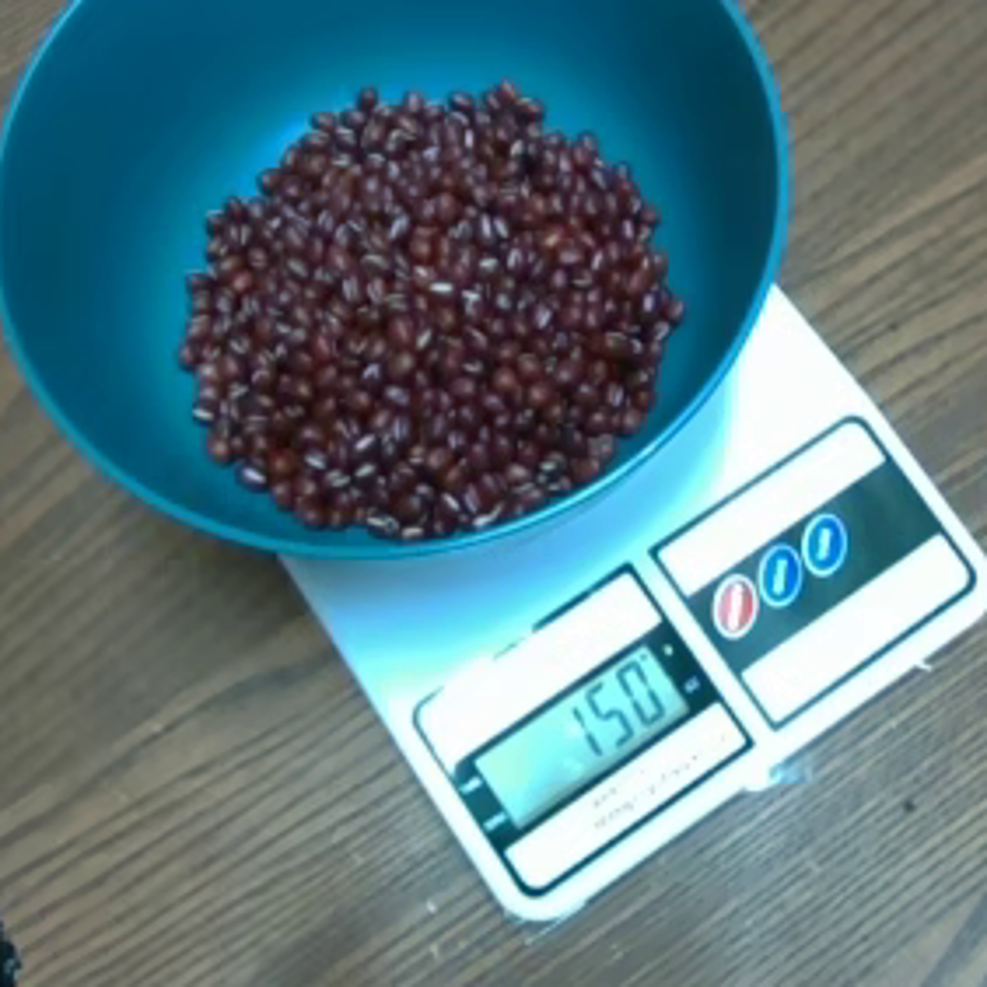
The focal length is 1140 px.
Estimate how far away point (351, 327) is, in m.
0.276
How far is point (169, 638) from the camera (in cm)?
31.5
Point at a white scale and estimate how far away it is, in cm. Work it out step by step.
Position in the image: (607, 659)
Edges: (405, 753), (894, 433)
Apparent size = sqrt((894 - 405)**2 + (753 - 433)**2) = 584 px
Actual size ~ 15.3 cm
Distance from the camera = focal length * actual size / apparent size = 1140 * 15.3 / 584 = 29.9 cm
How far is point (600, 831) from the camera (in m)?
0.281
